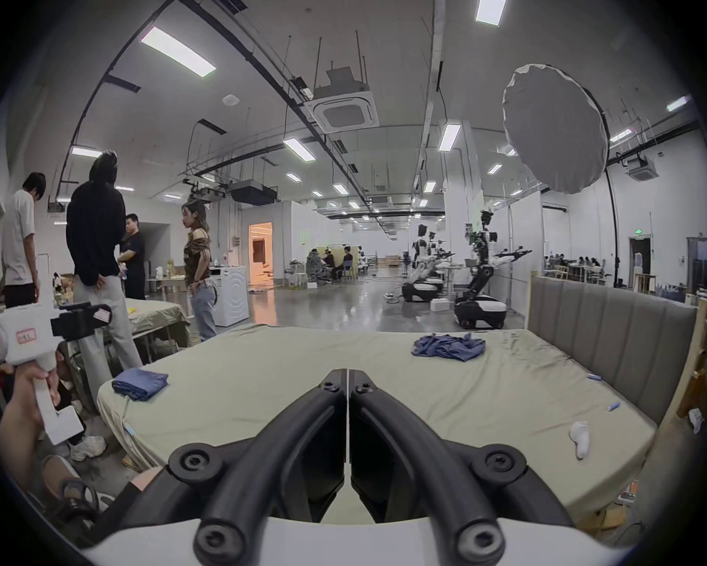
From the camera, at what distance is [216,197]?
21.693 feet

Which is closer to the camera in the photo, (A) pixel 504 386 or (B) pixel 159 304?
(A) pixel 504 386

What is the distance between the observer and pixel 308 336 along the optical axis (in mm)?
1262

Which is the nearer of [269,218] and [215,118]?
[215,118]

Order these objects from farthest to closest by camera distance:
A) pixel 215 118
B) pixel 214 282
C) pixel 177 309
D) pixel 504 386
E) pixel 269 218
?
pixel 269 218
pixel 215 118
pixel 214 282
pixel 177 309
pixel 504 386

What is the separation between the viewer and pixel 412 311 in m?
3.77

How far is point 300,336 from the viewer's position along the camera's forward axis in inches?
49.78

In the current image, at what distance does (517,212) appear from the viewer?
2.72 metres

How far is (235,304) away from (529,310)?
11.320 ft

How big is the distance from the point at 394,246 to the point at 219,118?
7.35 metres

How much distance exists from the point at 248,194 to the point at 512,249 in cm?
760.7

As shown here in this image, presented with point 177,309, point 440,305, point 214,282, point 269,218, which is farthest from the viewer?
point 269,218

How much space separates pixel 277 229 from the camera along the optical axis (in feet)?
24.83

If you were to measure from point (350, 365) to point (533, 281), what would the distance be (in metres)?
1.21

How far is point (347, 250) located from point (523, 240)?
19.241 ft

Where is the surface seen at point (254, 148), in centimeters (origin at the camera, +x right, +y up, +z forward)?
(-338.6, 463.5, 613.5)

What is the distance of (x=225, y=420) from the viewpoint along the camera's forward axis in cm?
48.4

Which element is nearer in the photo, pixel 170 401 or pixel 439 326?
pixel 170 401

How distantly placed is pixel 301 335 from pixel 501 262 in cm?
247.2

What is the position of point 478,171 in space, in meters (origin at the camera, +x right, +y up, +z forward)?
(3.866, 3.412, 5.479)

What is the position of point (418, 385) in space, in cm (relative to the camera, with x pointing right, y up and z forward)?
(23.4, -36.7, 71.0)

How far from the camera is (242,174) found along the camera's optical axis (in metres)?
6.95

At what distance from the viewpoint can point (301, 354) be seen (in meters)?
1.00
